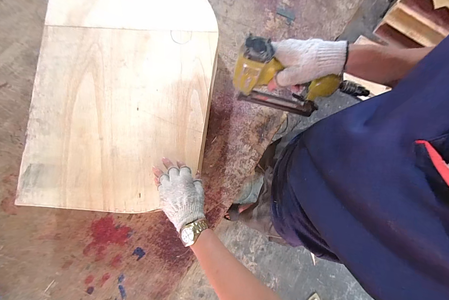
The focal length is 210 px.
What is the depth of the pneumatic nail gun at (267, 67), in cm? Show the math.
Edge pixels: (236, 61), (369, 95)
Actual span ≈ 28.2 cm
Span in the image = √((369 − 236)² + (95 − 61)²) = 137 px
Depth = focal length × actual span ÷ span in the image = 210 × 28.2 ÷ 137 = 43.2 cm
